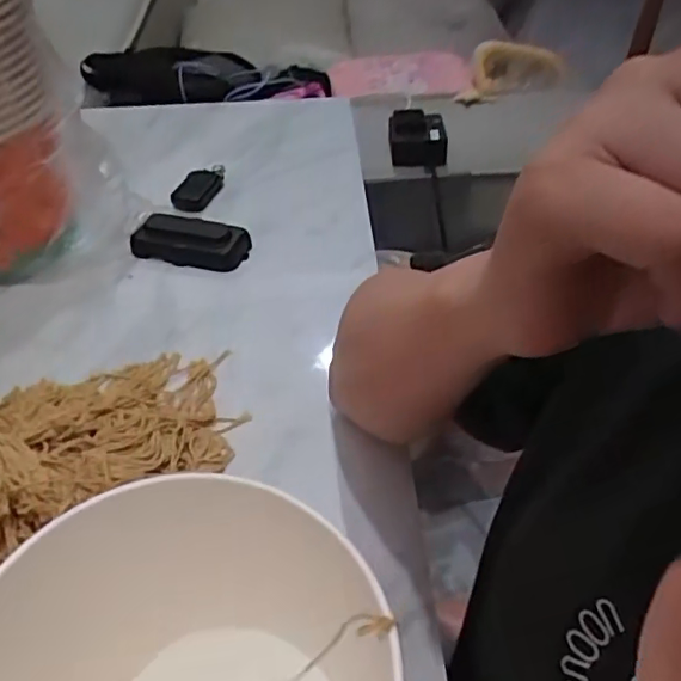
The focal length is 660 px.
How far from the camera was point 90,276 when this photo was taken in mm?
607

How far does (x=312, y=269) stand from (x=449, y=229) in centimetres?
32.0

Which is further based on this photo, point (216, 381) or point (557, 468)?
point (216, 381)

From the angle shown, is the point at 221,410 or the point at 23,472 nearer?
the point at 23,472

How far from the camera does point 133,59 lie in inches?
40.39

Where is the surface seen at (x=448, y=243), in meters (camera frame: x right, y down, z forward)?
(0.143, -0.129, 0.881)

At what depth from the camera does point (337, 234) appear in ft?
2.13

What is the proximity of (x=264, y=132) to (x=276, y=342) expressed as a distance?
343 mm

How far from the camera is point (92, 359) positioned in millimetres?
565

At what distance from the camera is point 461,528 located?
1.07 metres

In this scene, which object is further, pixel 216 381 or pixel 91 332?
pixel 91 332

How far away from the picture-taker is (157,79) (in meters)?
1.06

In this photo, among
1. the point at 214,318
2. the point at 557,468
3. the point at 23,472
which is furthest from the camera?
the point at 214,318

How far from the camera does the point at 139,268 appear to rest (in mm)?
613

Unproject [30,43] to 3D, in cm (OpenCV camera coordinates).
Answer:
(-23.2, -22.2, 49.8)

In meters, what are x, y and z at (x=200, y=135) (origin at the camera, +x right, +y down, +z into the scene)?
(-0.161, -0.235, 0.762)

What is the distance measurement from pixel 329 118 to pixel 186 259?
0.28 m

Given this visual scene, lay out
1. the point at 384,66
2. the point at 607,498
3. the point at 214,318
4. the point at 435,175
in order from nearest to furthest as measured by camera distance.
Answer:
1. the point at 607,498
2. the point at 214,318
3. the point at 435,175
4. the point at 384,66

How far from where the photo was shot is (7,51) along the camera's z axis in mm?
485

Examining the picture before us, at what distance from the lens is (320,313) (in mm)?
573

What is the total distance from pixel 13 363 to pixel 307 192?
322mm

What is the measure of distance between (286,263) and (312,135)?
0.689ft

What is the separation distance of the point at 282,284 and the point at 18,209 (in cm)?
22.7
